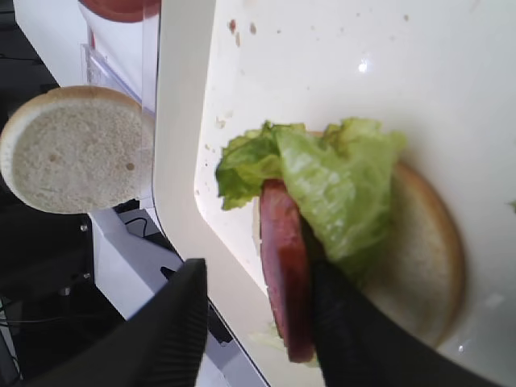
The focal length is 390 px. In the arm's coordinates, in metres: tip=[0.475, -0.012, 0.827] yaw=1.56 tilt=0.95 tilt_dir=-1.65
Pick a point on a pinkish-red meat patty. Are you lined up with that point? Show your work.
Pinkish-red meat patty: pixel (284, 275)
Going straight down, the gripper lands at: (367, 245)
Error right in the image ≈ 0.007 m, after correcting for the viewing angle (in raw pixels, the point is left of the landing spot)
Error up in the image ≈ 0.007 m, after correcting for the viewing angle (in raw pixels, the point is below the landing spot)
Image right, in the arm's axes = (cos(yaw), sin(yaw)) = (cos(1.56), sin(1.56)) = (0.011, 1.000)
Image up, in the arm's axes = (-sin(yaw), cos(yaw)) = (-1.000, 0.011)
Move = error right × image right + error up × image up = 0.007 × (0.011, 1.000) + 0.007 × (-1.000, 0.011) = (-0.007, 0.007) m
Goal = tip + move = (0.475, -0.012) + (-0.007, 0.007) = (0.468, -0.005) m
Distance to move = √((-0.007)² + 0.007²) = 0.010 m
Lined up (within 0.02 m)? 0.010 < 0.02, so yes
